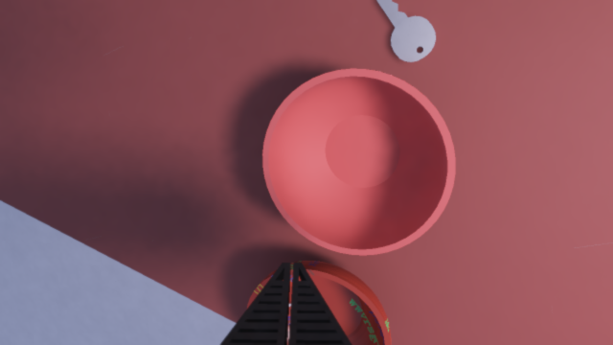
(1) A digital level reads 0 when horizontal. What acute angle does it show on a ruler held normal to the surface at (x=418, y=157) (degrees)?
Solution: Approx. 50°.
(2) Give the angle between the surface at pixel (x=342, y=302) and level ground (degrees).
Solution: Approx. 0°.
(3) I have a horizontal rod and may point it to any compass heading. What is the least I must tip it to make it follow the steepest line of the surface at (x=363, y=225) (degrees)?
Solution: Approx. 58°.
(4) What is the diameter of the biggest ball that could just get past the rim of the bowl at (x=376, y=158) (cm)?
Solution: Approx. 10 cm.
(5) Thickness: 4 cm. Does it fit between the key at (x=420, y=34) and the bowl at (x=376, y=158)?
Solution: Nope.
